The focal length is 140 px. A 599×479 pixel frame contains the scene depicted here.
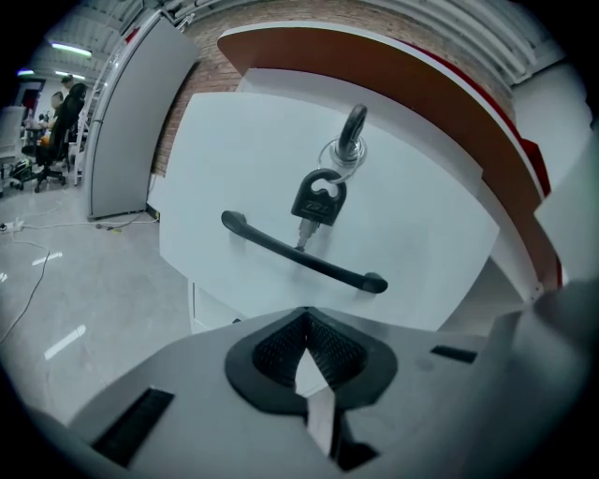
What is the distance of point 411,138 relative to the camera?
105 millimetres

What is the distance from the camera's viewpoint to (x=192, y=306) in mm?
227

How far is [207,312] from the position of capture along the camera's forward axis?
8.64 inches
